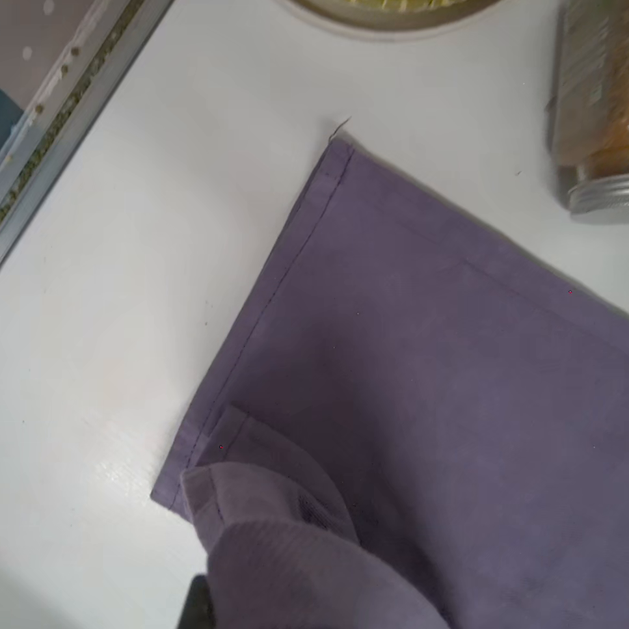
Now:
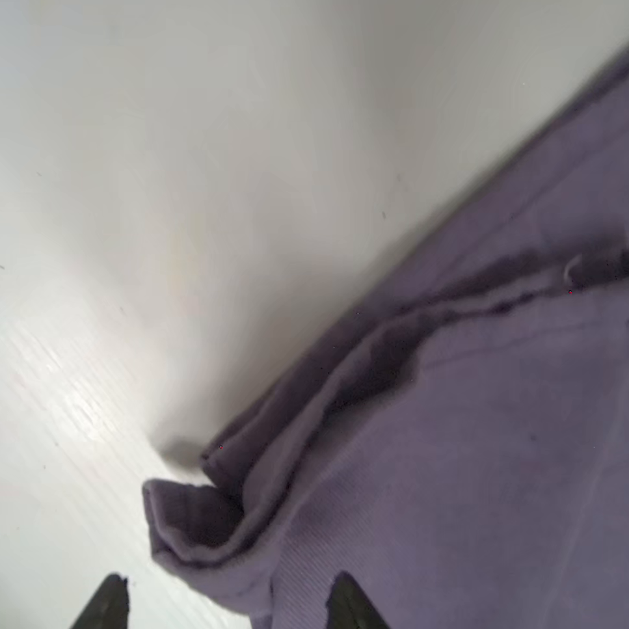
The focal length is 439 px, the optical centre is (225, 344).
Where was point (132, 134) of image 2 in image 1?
[68, 333]
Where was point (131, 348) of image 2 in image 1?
[99, 441]
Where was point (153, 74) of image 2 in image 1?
[69, 302]
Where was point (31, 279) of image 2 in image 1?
[40, 422]
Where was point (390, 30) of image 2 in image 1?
[175, 235]
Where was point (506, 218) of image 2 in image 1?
[274, 298]
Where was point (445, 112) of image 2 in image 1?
[219, 259]
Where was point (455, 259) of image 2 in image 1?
[254, 331]
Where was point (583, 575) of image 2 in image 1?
[434, 496]
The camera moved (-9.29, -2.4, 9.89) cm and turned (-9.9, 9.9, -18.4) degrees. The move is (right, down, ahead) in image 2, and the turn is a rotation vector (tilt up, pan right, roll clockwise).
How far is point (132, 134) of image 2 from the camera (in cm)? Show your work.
Same point in image 1: (68, 333)
Lens distortion: small, but non-square pixels can throw off triangulation
Depth by eye ≈ 13.5 cm
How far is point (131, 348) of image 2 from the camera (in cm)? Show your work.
Same point in image 1: (99, 441)
Lens distortion: small
Corrected for the turn = (99, 441) rotated by (9.9, -9.9, 18.4) degrees = (2, 309)
Disparity in x = 2 - 131 = -129 px
Pixels from centre = 2 - 225 = -223 px
Depth = (focal length · move right - pixels from centre · move ahead) / disparity = (439 · (-9.29) - (-223) · 9.89) / (-129) = (-4078.31 - (-2205.47)) / (-129) = -1872.84 / (-129) = 14.5 cm
